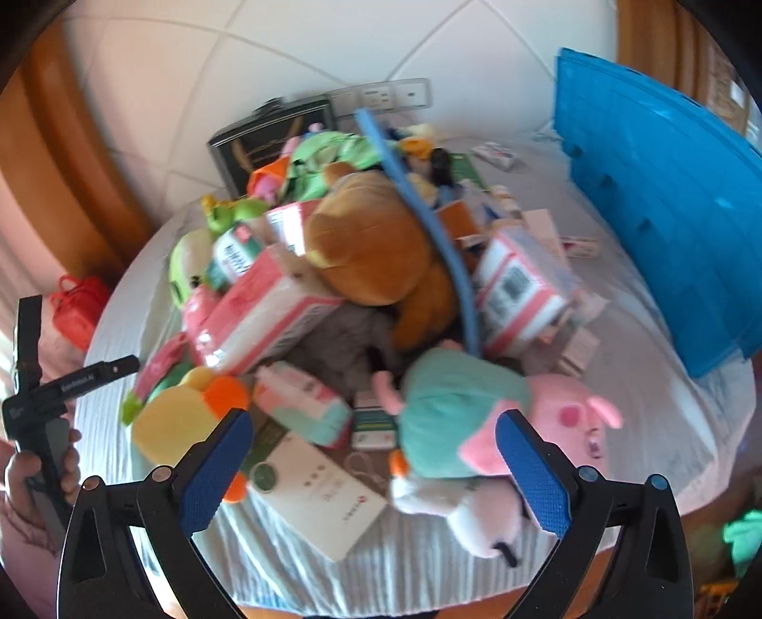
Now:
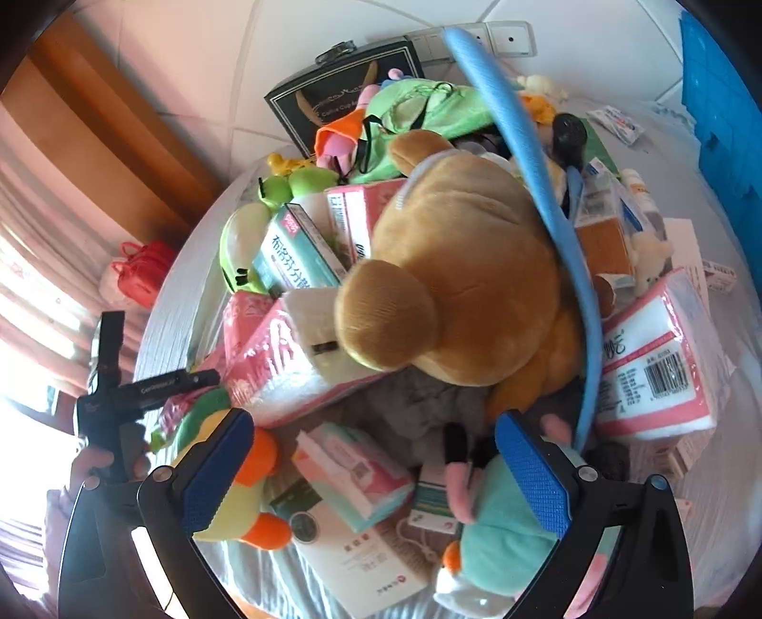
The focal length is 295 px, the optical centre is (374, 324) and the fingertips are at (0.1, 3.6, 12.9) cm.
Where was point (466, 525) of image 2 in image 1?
[400, 413]
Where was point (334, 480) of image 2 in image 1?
[291, 401]
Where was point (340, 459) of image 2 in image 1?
[294, 383]
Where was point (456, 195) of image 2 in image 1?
[363, 187]
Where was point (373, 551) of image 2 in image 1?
[330, 479]
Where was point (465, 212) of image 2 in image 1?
[368, 194]
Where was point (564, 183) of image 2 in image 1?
[436, 195]
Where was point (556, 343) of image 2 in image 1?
[433, 281]
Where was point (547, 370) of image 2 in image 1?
[432, 301]
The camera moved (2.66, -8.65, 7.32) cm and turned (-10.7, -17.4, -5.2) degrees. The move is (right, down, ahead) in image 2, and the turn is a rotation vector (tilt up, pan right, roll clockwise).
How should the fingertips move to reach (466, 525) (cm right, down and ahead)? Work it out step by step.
In image 1: (400, 413)
Lens distortion: too large to triangulate
Depth by eye ≈ 13.8 cm
Right of the camera ≈ 5.4 cm
Down from the camera ≈ 11.9 cm
Offset = (right, down, depth) - fingertips = (5.4, 11.9, 13.8) - (0.1, 3.6, 12.9) = (5.3, 8.3, 0.9) cm
If I closed now, would that point be between the fingertips? no
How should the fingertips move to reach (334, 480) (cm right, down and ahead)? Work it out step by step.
In image 1: (291, 401)
Lens distortion: too large to triangulate
Depth by eye ≈ 16.7 cm
Right of the camera ≈ -2.6 cm
Down from the camera ≈ 9.8 cm
Offset = (right, down, depth) - fingertips = (-2.6, 9.8, 16.7) - (0.1, 3.6, 12.9) = (-2.7, 6.2, 3.8) cm
If I closed now, would that point be between the fingertips? no
